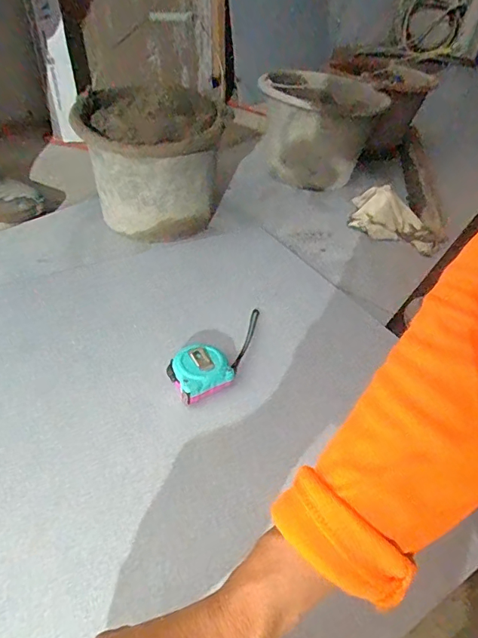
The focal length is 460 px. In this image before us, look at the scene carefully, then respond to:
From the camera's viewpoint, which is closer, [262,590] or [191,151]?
[262,590]

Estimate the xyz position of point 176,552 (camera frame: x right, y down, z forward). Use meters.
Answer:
(-0.055, 0.205, 0.403)

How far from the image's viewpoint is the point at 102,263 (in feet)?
2.44

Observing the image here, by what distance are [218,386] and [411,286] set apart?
42.1cm

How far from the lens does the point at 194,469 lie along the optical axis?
0.47 meters

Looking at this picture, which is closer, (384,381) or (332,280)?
(384,381)

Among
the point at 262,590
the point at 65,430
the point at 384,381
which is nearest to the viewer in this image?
the point at 262,590

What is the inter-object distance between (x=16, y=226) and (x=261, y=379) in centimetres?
55.5

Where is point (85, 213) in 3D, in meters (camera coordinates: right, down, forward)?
(-0.301, -0.206, 0.896)

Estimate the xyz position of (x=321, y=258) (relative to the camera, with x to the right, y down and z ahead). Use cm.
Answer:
(15.1, -11.1, 83.9)

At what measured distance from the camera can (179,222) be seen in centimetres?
80.8

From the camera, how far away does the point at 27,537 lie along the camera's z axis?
0.40 metres

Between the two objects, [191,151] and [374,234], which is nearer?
[191,151]

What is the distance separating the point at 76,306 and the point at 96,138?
9.74 inches

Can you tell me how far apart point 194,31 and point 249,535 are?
4.837 ft

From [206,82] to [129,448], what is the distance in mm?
1471

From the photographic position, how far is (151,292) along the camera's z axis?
719 millimetres

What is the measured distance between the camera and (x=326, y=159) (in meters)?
1.04

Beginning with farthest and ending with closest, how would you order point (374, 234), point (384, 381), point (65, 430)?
point (374, 234)
point (65, 430)
point (384, 381)

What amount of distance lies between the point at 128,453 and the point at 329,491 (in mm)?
265

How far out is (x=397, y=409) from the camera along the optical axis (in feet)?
0.92

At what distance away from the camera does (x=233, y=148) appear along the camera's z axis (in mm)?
1226

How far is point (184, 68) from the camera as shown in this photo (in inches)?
57.37
